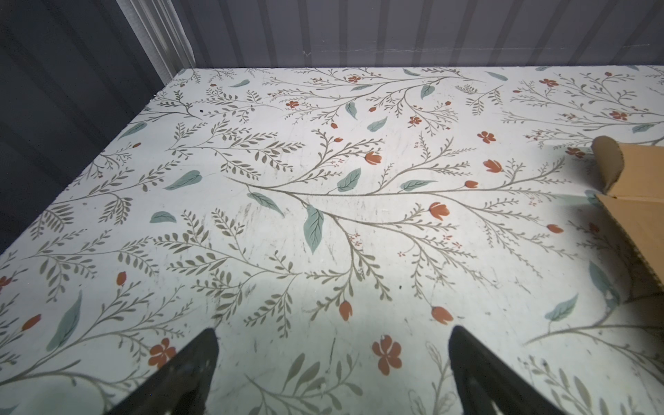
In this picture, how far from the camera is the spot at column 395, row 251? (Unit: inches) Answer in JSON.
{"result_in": 6.5}
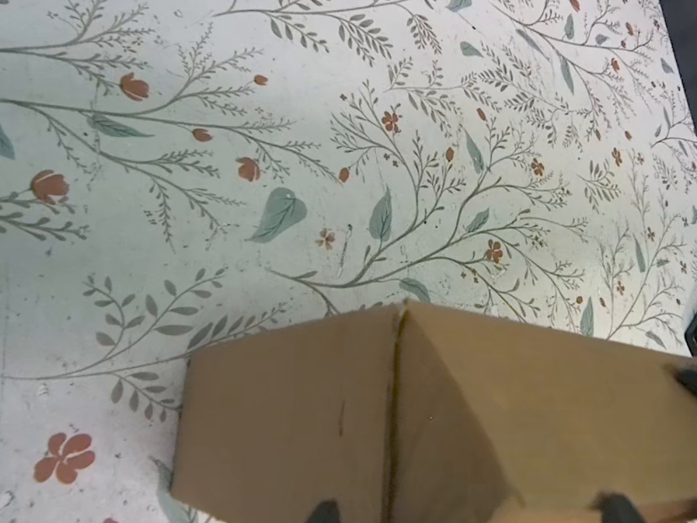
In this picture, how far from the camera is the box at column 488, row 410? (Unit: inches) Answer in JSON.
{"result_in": 3.6}
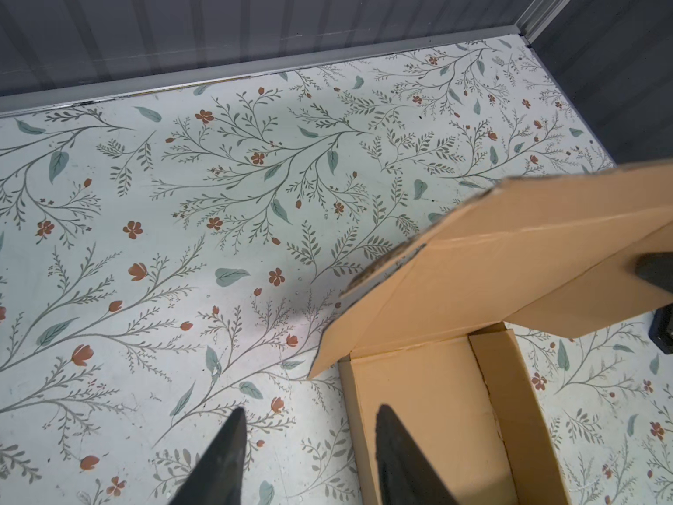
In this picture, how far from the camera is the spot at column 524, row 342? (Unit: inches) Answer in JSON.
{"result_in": 14.3}
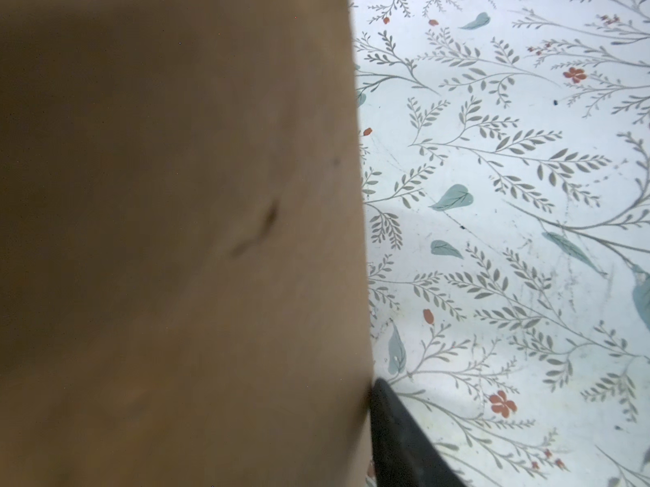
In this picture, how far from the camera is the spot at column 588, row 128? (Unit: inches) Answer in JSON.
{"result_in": 8.7}
